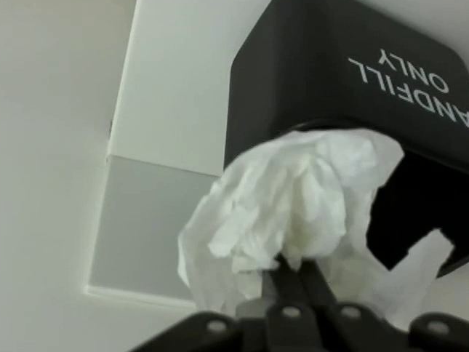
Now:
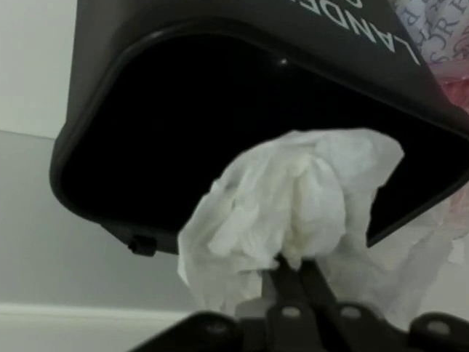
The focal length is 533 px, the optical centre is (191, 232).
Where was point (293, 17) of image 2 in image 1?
[392, 108]
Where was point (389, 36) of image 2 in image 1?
[468, 115]
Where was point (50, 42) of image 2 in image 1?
[201, 102]
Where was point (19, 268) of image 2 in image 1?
[166, 270]
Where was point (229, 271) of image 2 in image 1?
moved
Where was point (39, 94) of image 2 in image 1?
[186, 138]
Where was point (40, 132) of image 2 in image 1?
[182, 166]
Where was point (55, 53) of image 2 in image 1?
[204, 110]
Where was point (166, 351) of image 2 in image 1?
on the gripper
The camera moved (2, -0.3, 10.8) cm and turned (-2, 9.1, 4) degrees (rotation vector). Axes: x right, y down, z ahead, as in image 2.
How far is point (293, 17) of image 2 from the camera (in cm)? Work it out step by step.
Match in image 1: (392, 108)
Lens distortion: small
Corrected for the turn = (392, 108) rotated by (2, -9.1, -4) degrees = (292, 84)
Disparity in y = 84 − 17 = 67 px
Pixels from centre = 84 − 232 = -148 px
Depth = (focal length × move down − pixels from centre × move ahead) ÷ disparity = (533 × (-0.3) − (-148) × 10.8) ÷ 67 = (-159.9 − (-1598.4)) ÷ 67 = 1438.5 ÷ 67 = 21.5 cm
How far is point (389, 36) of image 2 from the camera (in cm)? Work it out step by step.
Match in image 1: (468, 115)
Lens distortion: small
Corrected for the turn = (468, 115) rotated by (2, -9.1, -4) degrees = (361, 88)
Disparity in y = 88 − 36 = 52 px
Pixels from centre = 88 − 232 = -144 px
Depth = (focal length × move down − pixels from centre × move ahead) ÷ disparity = (533 × (-0.3) − (-144) × 10.8) ÷ 52 = (-159.9 − (-1555.2)) ÷ 52 = 1395.3 ÷ 52 = 26.8 cm
